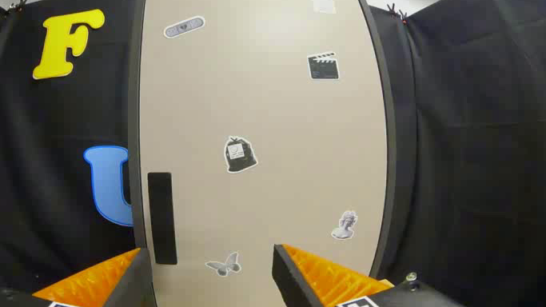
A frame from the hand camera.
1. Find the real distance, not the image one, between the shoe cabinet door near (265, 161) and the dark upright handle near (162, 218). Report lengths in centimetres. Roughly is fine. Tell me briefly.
About 17 centimetres apart.
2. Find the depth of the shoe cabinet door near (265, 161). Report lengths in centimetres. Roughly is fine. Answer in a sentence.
The shoe cabinet door near (265, 161) sits about 36 centimetres away.
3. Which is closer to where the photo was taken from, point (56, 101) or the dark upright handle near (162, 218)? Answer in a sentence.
The dark upright handle near (162, 218) is nearer the lens.
